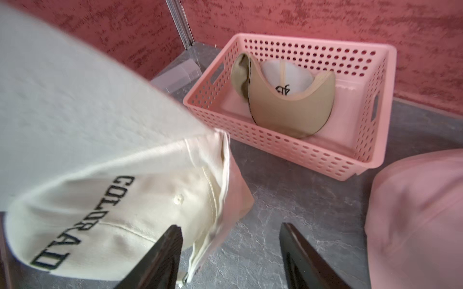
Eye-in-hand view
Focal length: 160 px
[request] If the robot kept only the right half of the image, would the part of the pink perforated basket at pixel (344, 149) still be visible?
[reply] yes
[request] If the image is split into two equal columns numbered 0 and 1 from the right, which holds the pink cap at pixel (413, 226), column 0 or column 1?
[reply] column 0
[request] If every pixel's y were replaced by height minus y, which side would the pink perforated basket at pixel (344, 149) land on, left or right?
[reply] right
